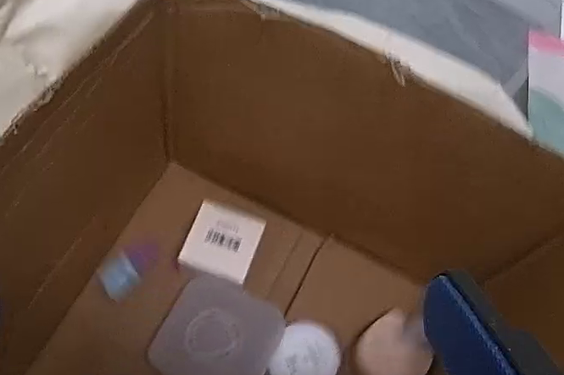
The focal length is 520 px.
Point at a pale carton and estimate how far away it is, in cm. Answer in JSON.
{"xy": [221, 240], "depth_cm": 37.3}
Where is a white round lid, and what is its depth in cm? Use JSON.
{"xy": [303, 357], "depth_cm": 35.4}
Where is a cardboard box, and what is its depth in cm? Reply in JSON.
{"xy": [382, 95], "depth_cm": 27.3}
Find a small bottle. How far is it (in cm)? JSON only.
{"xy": [127, 269], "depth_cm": 40.7}
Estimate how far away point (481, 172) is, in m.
0.273
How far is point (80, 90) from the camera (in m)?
0.271
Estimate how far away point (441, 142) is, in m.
0.275
